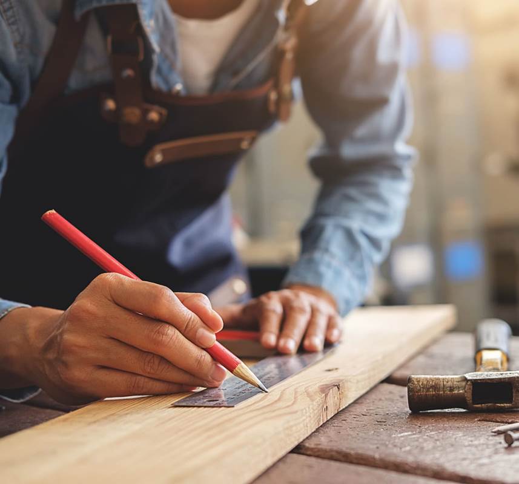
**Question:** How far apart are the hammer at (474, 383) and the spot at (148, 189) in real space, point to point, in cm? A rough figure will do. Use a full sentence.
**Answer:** The distance of the hammer at (474, 383) from the spot at (148, 189) is about 42 cm.

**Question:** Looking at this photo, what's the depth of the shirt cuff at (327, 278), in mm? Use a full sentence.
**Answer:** In camera coordinates, the shirt cuff at (327, 278) has a depth of 1019 mm.

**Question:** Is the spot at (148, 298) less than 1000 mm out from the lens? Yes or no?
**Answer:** Yes

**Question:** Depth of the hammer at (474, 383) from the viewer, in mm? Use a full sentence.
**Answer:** In this image, the depth of the hammer at (474, 383) is roughly 718 mm.

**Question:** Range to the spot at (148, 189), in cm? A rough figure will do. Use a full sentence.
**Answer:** In this image, the depth of the spot at (148, 189) is roughly 101 cm.

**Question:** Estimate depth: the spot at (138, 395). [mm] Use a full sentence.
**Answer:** Along the camera's viewing axis, the spot at (138, 395) is 748 mm out.

